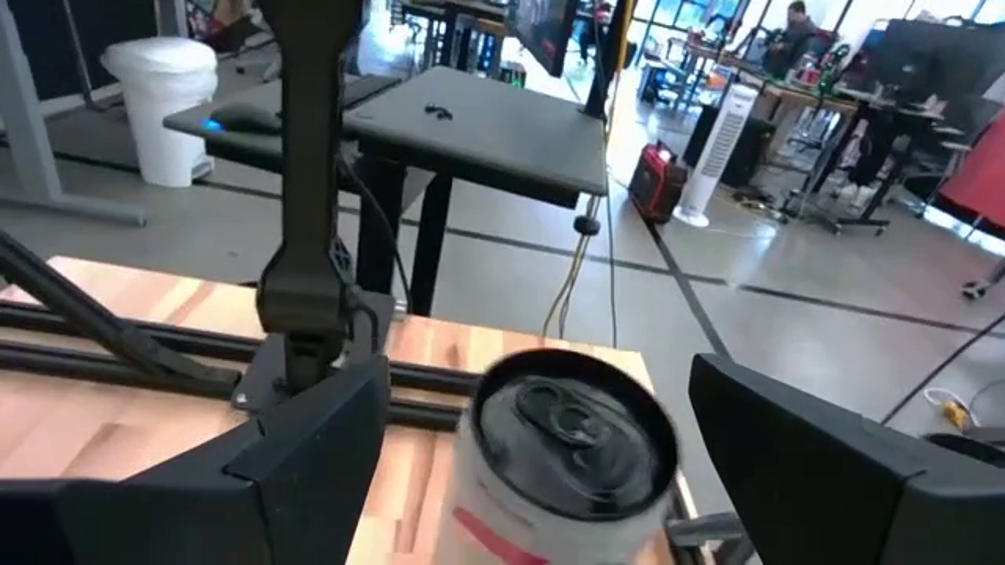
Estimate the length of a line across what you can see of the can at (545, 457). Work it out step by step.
Physical size ≈ 5.5 cm
Endpoints: (454, 457), (676, 457)
Apparent size = 676 - 454 = 222 px
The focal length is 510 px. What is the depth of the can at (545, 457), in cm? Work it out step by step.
Distance from the camera = focal length · physical size / apparent size = 510 · 5.5 / 222 = 12.6 cm
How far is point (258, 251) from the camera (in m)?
2.157
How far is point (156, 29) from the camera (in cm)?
304.4
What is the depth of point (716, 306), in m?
2.614
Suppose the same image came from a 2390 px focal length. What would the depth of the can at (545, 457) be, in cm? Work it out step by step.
Distance from the camera = focal length · physical size / apparent size = 2390 · 5.5 / 222 = 59.2 cm
